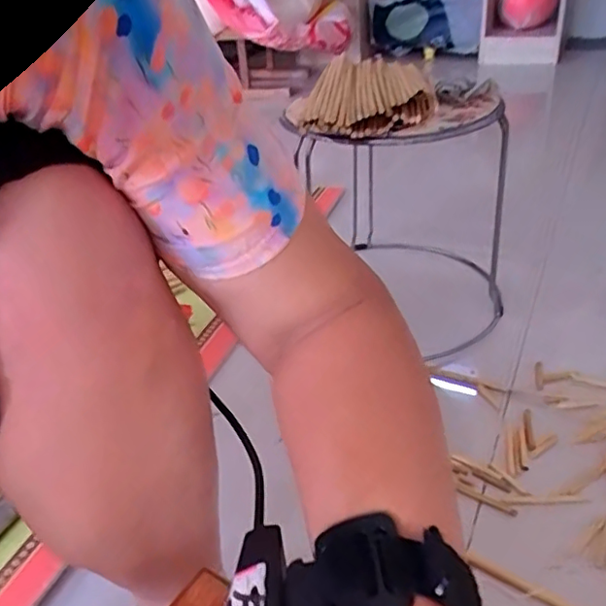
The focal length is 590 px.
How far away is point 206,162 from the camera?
0.751 feet

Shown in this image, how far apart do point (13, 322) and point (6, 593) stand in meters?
0.48

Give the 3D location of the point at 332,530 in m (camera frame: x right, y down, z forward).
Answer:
(0.011, 0.086, 0.223)

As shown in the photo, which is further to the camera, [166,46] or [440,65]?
[440,65]

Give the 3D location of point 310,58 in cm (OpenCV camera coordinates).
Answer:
(2.4, -82.2, 198.3)

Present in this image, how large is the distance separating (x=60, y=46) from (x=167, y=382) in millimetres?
147

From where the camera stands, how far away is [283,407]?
0.30 m

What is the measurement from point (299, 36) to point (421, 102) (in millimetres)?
1341

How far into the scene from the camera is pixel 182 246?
0.25 metres

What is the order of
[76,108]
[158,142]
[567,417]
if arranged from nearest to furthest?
[76,108], [158,142], [567,417]

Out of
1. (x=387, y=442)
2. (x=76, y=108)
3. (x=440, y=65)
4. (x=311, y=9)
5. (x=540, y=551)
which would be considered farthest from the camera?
(x=440, y=65)

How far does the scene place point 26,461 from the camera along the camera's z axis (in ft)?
0.85

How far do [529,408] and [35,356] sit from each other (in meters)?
0.67

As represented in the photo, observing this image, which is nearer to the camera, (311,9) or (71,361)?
(71,361)

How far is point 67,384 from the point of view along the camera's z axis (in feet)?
0.77

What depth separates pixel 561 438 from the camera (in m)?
0.72

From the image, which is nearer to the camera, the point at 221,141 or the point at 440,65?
the point at 221,141

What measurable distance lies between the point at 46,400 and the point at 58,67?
0.414 feet

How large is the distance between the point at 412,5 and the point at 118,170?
6.972 feet

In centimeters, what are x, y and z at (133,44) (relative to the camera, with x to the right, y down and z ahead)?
(-5.6, -8.5, 19.4)

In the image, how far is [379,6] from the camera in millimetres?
2162

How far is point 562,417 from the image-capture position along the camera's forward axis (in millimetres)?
750

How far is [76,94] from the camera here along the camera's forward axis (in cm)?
19.3
